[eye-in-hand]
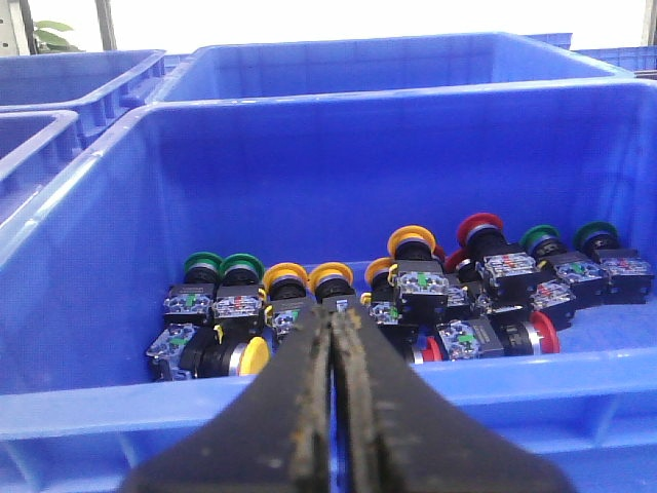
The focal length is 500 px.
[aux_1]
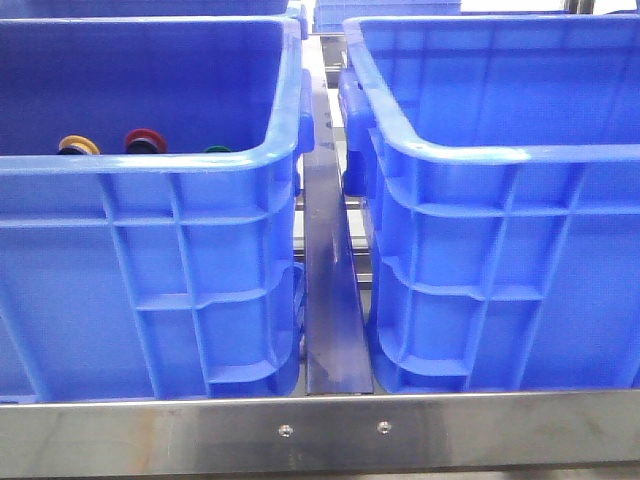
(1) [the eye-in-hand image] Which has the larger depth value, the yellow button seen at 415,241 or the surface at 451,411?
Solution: the yellow button seen at 415,241
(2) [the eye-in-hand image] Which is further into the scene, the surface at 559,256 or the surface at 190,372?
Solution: the surface at 559,256
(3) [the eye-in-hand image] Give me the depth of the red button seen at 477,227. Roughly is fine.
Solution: 41 centimeters
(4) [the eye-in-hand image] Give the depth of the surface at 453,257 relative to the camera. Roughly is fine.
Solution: 43 centimeters
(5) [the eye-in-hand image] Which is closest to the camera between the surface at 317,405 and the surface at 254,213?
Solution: the surface at 317,405
